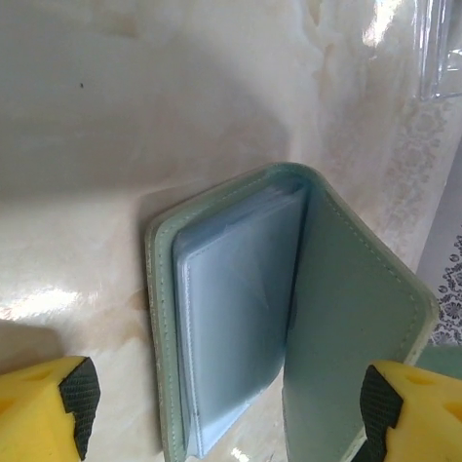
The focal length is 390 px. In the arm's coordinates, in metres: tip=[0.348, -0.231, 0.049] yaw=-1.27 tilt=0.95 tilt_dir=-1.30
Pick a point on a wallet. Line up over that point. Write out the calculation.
Wallet: pixel (269, 278)
Going straight down, the gripper lands at: (134, 323)
Error right in the image: about 0.044 m
Error up in the image: about 0.000 m
Image right, in the arm's axes = (cos(yaw), sin(yaw)) = (cos(-1.27), sin(-1.27)) = (0.296, -0.955)
Image up, in the arm's axes = (-sin(yaw), cos(yaw)) = (0.955, 0.296)
Move = error right * image right + error up * image up = 0.044 * (0.296, -0.955) + 0.000 * (0.955, 0.296) = (0.013, -0.042) m
Target = tip + move = (0.348, -0.231) + (0.013, -0.042) = (0.361, -0.273) m
Distance to move = sqrt(0.013^2 + (-0.042)^2) = 0.044 m
Lined up before moving (within 0.02 m)? 0.044 >= 0.02, so no
